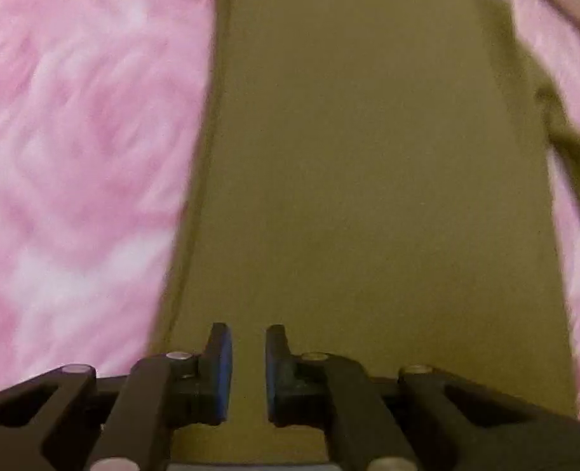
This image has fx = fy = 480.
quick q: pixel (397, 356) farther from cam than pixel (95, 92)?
yes
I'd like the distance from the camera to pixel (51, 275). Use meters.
0.19
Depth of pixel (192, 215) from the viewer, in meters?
0.23
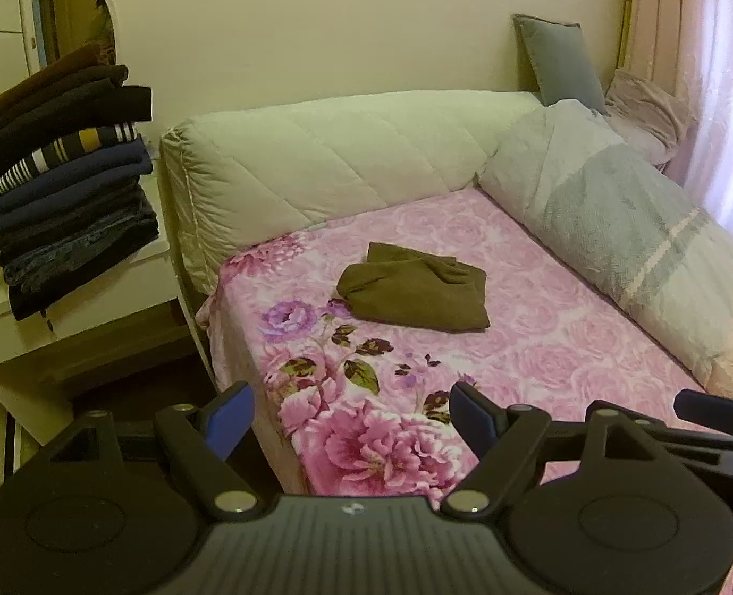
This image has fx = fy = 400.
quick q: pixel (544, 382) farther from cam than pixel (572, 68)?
no
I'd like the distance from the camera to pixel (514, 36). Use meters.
1.17
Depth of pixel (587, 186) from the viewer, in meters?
0.90
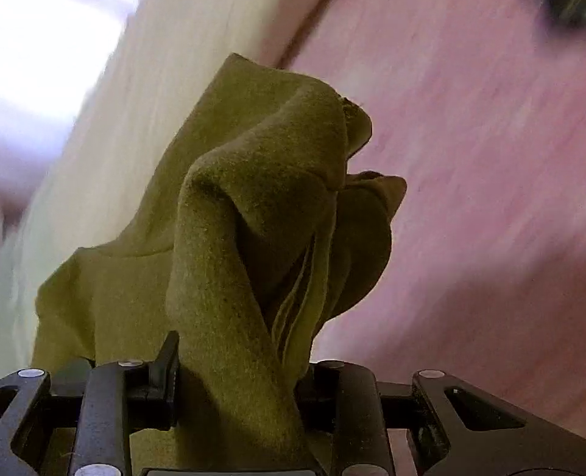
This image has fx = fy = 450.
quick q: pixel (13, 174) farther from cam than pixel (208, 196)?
yes
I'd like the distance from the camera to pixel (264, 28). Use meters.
0.61
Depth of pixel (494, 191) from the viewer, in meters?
0.36
